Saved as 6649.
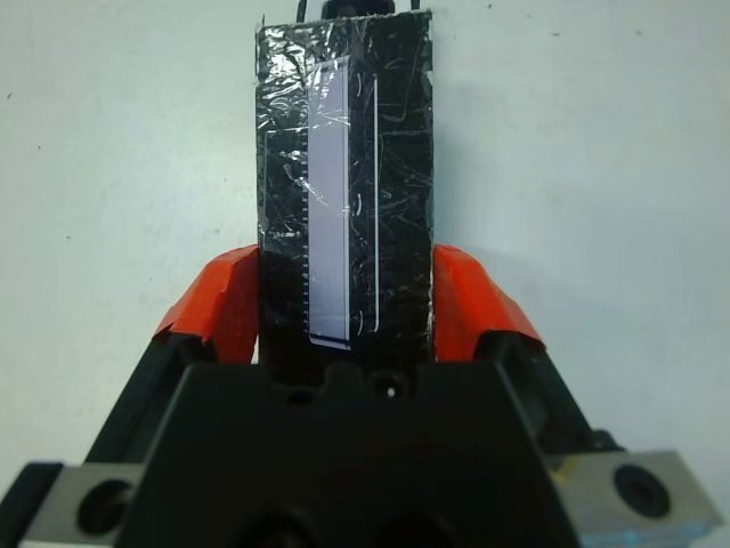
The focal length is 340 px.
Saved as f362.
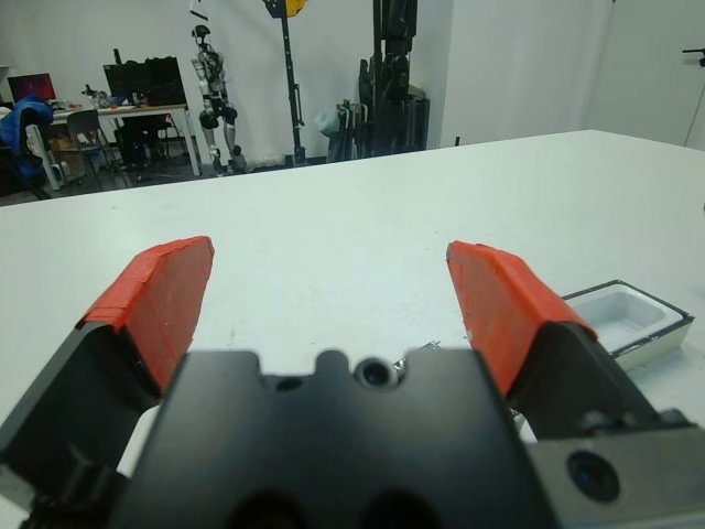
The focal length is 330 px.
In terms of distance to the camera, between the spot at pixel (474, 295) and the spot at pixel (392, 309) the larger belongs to the spot at pixel (392, 309).
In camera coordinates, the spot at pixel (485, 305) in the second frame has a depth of 0.097 m.
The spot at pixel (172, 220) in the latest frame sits 0.378 m from the camera.
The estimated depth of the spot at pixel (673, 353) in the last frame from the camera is 0.211 m.
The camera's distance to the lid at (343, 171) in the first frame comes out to 0.112 m.
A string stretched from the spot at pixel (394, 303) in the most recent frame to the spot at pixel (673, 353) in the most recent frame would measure 0.183 m.
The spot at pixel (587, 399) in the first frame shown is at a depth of 0.124 m.
